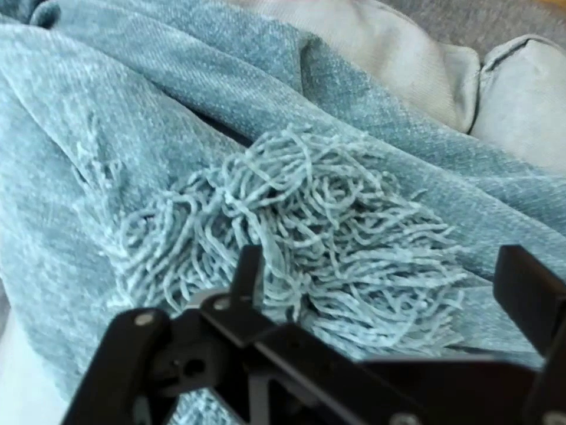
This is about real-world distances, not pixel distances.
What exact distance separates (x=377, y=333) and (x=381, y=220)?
0.205 ft

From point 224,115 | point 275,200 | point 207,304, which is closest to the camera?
point 207,304

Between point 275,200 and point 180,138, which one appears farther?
point 180,138

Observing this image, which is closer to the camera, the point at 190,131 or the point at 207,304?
the point at 207,304

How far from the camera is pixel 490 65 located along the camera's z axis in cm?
35.9

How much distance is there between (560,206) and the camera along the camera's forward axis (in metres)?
0.277

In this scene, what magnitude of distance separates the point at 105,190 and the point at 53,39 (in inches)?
5.66

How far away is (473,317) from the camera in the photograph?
0.761 feet

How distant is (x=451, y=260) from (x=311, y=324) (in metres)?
0.085

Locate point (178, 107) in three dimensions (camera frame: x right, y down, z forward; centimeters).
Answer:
(-6.4, -6.5, 27.0)

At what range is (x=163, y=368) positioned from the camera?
107 millimetres

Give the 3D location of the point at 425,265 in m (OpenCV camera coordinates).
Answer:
(0.075, 0.028, 0.225)

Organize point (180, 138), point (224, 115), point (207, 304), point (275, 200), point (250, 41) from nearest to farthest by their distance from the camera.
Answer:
point (207, 304), point (275, 200), point (180, 138), point (224, 115), point (250, 41)

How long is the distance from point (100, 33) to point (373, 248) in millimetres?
258

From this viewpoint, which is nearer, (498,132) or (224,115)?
(224,115)

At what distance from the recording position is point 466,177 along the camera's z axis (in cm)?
30.0

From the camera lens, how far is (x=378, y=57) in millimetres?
348

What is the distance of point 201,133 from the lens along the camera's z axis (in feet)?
0.828

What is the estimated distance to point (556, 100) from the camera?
32.5cm

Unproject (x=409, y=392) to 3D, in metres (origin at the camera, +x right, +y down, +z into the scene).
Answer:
(0.025, 0.036, 0.085)

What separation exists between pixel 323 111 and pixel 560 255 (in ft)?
0.588

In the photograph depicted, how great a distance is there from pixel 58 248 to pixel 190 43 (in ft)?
0.553

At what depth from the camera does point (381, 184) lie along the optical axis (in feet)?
0.805
